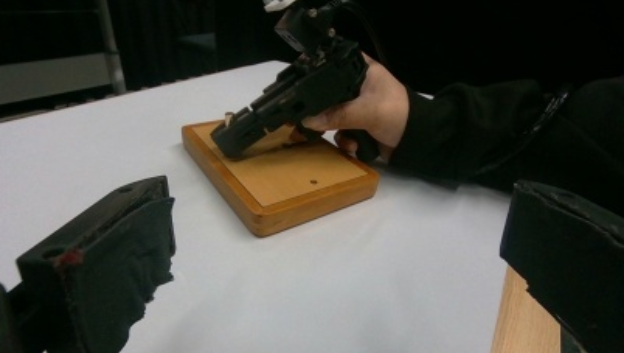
How far is the surface at (396, 201) from where the picture was taken? Tell me briefly.

29.6 cm, roughly.

i need the depth for the board at (287, 184)
Tell me briefly.

The camera is 26.5 cm from the board at (287, 184).

If you measured straight from the board at (287, 184) to the surface at (595, 290) with a ruler, what would you get? Tell me briefly.

Around 21.2 cm.

quick check: the surface at (422, 339) or the surface at (609, 341) closer to cam? Tell me briefly.

Should be the surface at (609, 341).

Is the surface at (595, 290) out past 3 cm from the camera?

Yes

How much distance separates the camera from the surface at (30, 42)? Tell me briefly.

Roughly 140.3 cm from the viewpoint.

How far into the scene is the surface at (117, 157), counting from the camera? Tell me briefly.

The surface at (117, 157) sits about 32.3 cm away.

